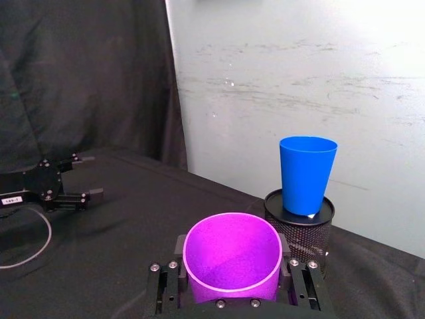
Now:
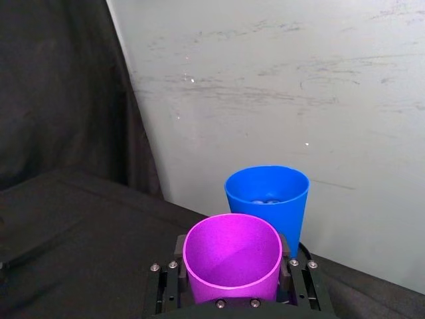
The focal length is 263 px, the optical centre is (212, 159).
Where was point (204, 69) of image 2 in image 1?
[244, 75]
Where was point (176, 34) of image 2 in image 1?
[224, 44]
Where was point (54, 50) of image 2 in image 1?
[120, 46]
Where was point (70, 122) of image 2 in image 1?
[122, 108]
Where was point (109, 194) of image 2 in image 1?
[155, 169]
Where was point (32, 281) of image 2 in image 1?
[103, 218]
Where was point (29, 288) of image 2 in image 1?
[102, 222]
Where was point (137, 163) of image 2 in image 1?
[170, 153]
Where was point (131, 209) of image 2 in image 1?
[176, 181]
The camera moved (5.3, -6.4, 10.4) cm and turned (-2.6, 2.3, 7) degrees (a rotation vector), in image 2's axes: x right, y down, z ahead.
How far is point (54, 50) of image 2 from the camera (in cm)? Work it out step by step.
Match in image 1: (120, 46)
Lens distortion: small
Without the rotation = (120, 46) rotated by (2.6, -2.3, -7) degrees = (92, 43)
Disparity in x = 92 − 54 = 38 px
Pixels from centre = 92 − 212 = -120 px
Depth = (focal length × move right − pixels from centre × move ahead) / disparity = (263 × 5.3 − (-120) × 10.4) / 38 = (1393.9 − (-1248)) / 38 = 2641.9 / 38 = 69.5 cm
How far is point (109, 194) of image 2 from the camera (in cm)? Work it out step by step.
Match in image 1: (155, 169)
Lens distortion: small
Without the rotation = (155, 169) rotated by (2.6, -2.3, -7) degrees = (145, 165)
Disparity in x = 145 − 109 = 36 px
Pixels from centre = 145 − 212 = -67 px
Depth = (focal length × move right − pixels from centre × move ahead) / disparity = (263 × 5.3 − (-67) × 10.4) / 36 = (1393.9 − (-696.8)) / 36 = 2090.7 / 36 = 58.1 cm
